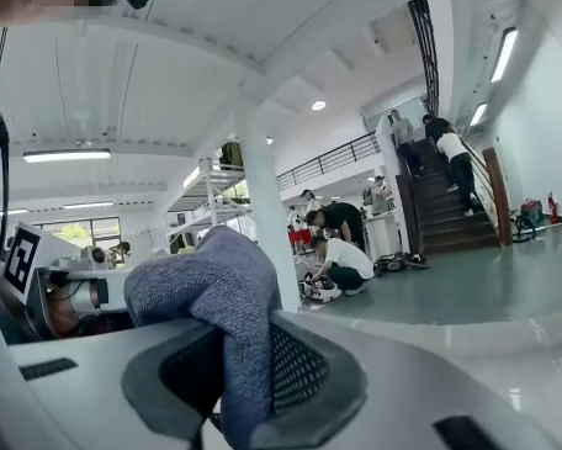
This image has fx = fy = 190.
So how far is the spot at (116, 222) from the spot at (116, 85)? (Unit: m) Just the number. 5.195
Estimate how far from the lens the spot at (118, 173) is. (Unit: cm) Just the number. 287.1
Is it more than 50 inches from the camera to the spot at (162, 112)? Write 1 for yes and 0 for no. 1
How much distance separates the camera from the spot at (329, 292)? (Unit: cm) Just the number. 190.0
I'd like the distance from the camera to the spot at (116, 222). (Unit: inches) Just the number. 182.2
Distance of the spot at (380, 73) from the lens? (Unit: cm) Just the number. 536.6
